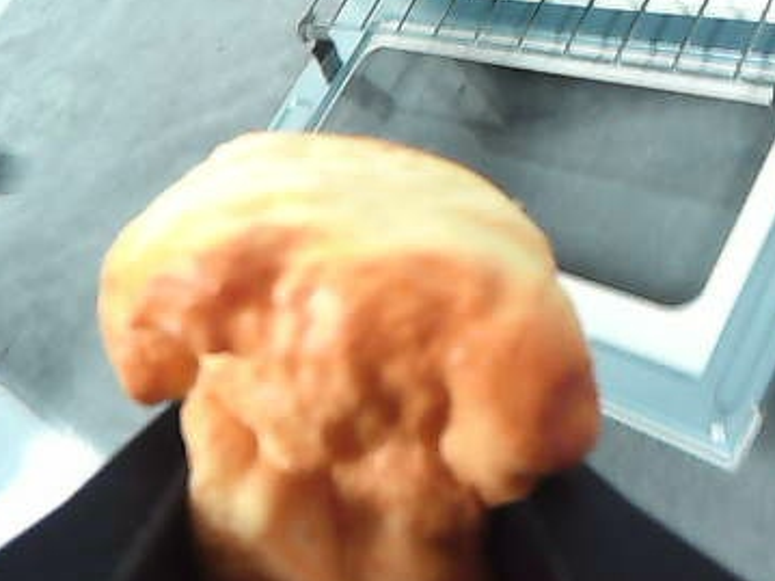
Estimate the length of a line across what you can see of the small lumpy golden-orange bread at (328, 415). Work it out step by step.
Actual span ≈ 3.7 cm
Edge pixels: (188, 477), (572, 310)
Apparent span = √((572 − 188)² + (477 − 310)²) = 419 px
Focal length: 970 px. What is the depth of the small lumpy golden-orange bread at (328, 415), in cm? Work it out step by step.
Distance = focal length × actual span ÷ apparent span = 970 × 3.7 ÷ 419 = 8.6 cm
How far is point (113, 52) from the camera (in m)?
0.746
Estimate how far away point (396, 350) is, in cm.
8.1
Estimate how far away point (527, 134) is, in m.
0.472
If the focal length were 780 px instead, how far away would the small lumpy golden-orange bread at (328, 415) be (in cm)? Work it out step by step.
Distance = focal length × actual span ÷ apparent span = 780 × 3.7 ÷ 419 = 6.9 cm
